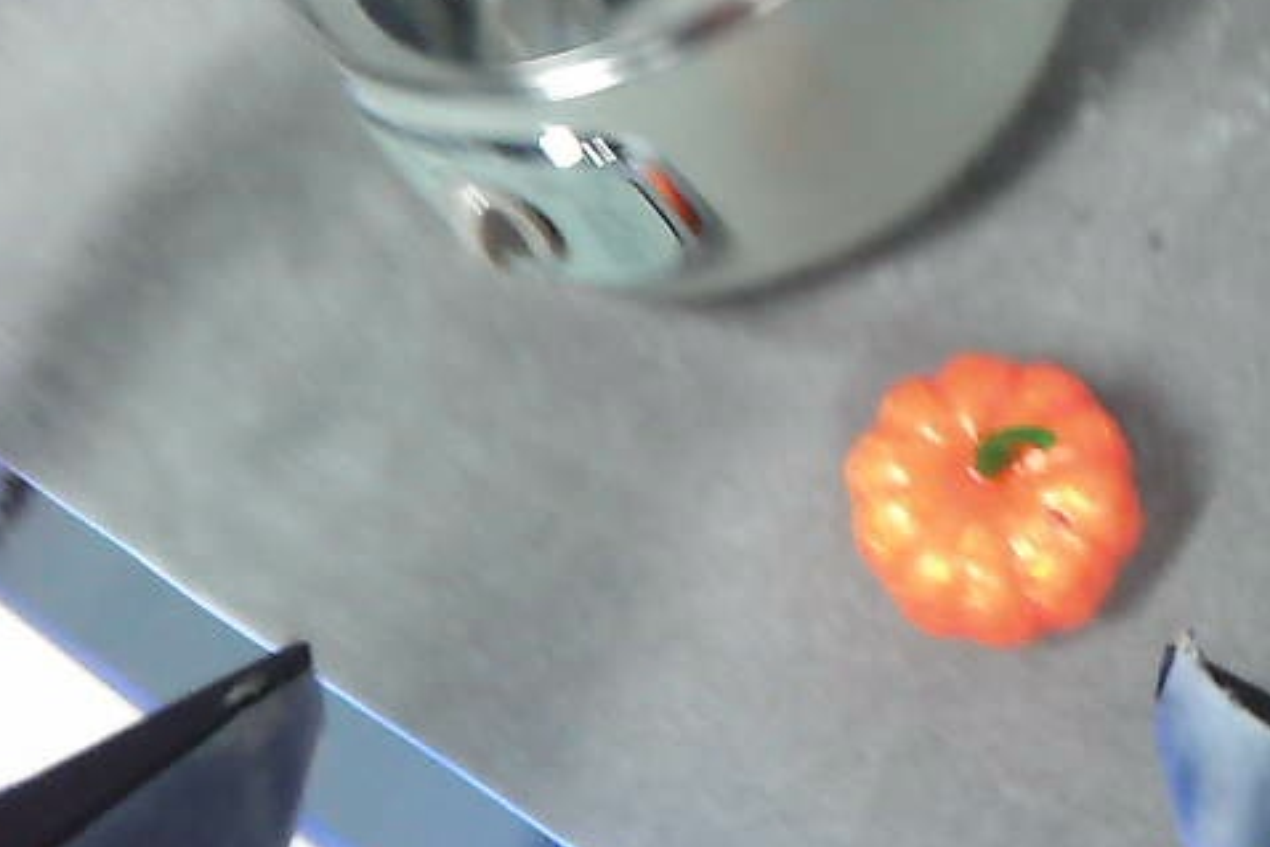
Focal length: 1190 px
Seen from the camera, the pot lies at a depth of 32cm.
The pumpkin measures 8cm across.
